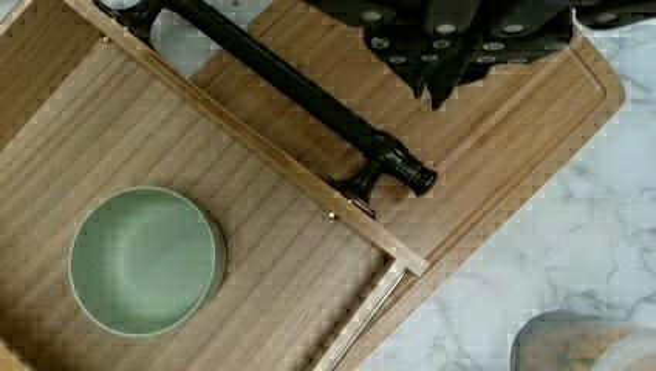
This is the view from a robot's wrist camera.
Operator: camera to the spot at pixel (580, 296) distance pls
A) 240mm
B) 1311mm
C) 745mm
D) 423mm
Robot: D) 423mm
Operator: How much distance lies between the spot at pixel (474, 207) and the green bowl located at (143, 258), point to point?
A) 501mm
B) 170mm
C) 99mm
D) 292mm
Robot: D) 292mm
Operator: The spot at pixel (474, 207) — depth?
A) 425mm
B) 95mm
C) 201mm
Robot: A) 425mm
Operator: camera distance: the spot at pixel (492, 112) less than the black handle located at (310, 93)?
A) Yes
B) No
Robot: B) No
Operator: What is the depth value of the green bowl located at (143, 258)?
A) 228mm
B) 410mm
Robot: B) 410mm
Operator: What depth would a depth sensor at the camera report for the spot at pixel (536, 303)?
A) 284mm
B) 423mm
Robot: B) 423mm
